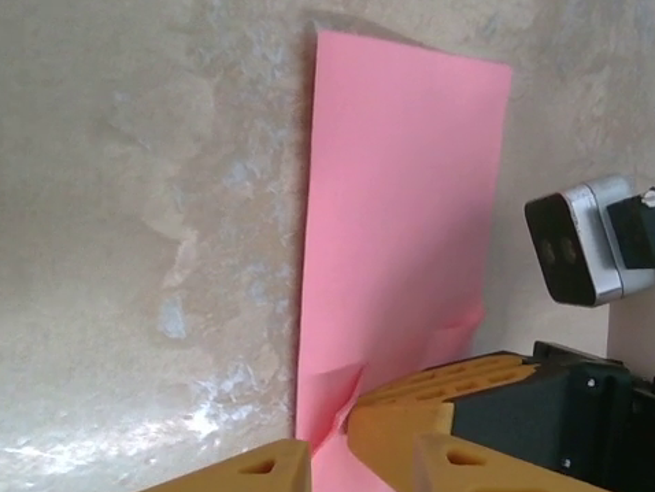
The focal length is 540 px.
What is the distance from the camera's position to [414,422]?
163mm

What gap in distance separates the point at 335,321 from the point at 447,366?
0.06 m

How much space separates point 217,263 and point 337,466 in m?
0.10

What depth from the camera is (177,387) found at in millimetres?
140

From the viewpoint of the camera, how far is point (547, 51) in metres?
0.21

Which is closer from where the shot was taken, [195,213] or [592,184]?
[195,213]

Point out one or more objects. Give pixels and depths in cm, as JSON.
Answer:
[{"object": "narrow rectangle", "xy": [399, 184], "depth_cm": 17.6}]

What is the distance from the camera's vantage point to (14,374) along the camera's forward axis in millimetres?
114

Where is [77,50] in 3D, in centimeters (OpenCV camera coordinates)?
(-4.9, -3.8, 10.8)

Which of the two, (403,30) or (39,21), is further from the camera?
(403,30)

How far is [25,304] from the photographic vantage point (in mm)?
112

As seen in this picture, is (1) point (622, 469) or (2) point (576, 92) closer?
(1) point (622, 469)

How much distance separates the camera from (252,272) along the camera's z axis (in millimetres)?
147

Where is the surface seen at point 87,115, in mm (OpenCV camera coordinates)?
(-49, -26, 112)

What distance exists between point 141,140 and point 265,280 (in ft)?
0.17

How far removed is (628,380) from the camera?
165mm

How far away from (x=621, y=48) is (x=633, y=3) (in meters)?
0.02

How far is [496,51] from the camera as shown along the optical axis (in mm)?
193
